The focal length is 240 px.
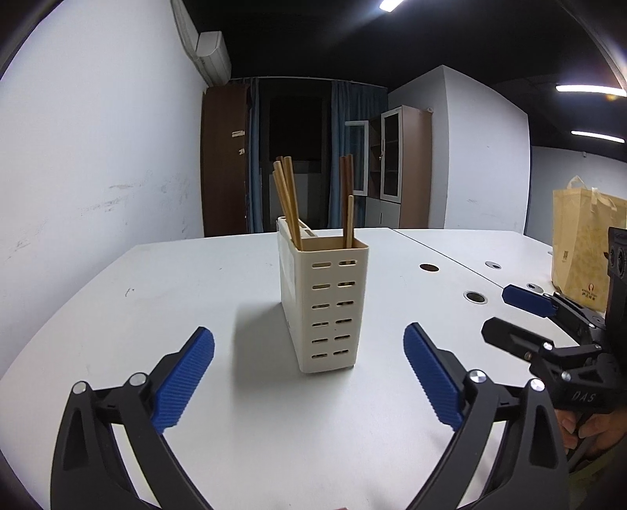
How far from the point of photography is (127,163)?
774 mm

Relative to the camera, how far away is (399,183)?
2.198 metres

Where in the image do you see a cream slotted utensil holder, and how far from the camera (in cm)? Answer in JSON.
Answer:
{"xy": [327, 306], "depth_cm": 24.7}

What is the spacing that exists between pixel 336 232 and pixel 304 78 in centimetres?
286.1

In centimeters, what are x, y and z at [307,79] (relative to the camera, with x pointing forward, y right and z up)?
(256.5, -4.1, 249.2)

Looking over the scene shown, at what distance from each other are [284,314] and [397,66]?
3172mm

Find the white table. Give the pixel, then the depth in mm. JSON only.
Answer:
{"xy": [156, 306], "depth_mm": 416}

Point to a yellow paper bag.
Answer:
(583, 252)

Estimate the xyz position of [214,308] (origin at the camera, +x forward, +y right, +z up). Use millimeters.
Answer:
(428, -183, -84)

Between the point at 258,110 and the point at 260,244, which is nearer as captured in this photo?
the point at 260,244

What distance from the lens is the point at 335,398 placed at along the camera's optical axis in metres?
0.247

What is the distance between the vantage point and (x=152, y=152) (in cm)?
101.0

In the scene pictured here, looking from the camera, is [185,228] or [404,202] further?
[404,202]

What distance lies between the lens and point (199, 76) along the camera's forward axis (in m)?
1.523

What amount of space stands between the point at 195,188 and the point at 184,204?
33.1 cm

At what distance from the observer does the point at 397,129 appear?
2.058 meters

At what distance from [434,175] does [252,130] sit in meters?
2.233

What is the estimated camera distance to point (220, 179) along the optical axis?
2.067 meters

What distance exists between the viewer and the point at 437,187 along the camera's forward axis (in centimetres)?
212.5
